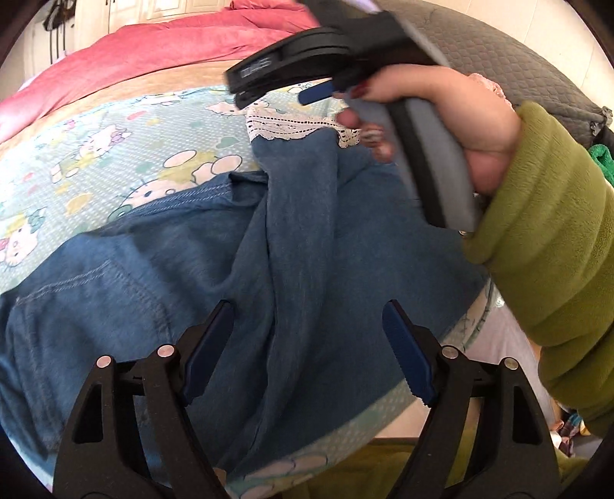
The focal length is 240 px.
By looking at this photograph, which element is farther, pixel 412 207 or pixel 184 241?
pixel 412 207

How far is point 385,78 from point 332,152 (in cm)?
12.2

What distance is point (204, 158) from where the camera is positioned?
21.5 cm

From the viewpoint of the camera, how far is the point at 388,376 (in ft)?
0.413

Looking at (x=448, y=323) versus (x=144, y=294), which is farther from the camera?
(x=448, y=323)

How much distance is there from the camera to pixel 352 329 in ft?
0.445

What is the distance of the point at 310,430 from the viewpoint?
0.100 m

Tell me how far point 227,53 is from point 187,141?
57.3cm

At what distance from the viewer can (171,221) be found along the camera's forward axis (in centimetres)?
14.8

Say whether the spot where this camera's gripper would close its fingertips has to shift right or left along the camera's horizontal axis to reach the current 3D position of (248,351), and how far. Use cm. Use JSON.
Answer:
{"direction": "left", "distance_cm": 3.1}

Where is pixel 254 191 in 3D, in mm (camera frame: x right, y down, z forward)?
(-39, -40, 169)

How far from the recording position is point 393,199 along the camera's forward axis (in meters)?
0.220

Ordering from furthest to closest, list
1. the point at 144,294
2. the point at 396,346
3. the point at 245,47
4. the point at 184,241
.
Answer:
1. the point at 245,47
2. the point at 184,241
3. the point at 144,294
4. the point at 396,346

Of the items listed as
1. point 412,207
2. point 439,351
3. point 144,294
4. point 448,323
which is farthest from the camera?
point 412,207

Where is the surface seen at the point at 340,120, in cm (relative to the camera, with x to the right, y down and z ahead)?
(2.3, -8.6, 14.8)

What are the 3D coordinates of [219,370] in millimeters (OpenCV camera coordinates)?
(-46, 66, 106)

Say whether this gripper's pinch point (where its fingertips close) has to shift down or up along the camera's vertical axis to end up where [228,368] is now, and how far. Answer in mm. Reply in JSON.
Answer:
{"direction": "down", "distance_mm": 31}

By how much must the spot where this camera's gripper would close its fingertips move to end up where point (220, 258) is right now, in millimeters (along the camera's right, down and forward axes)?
(-54, -26, 12)

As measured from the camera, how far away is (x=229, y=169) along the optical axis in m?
0.211

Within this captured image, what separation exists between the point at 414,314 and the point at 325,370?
7.7 cm

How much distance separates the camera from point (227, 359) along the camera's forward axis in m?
0.111

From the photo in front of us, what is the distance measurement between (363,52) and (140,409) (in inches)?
8.38

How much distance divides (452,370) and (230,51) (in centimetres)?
85.1

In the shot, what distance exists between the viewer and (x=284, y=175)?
173 mm

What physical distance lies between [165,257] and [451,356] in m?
0.160

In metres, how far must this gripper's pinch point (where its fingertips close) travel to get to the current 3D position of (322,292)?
0.017
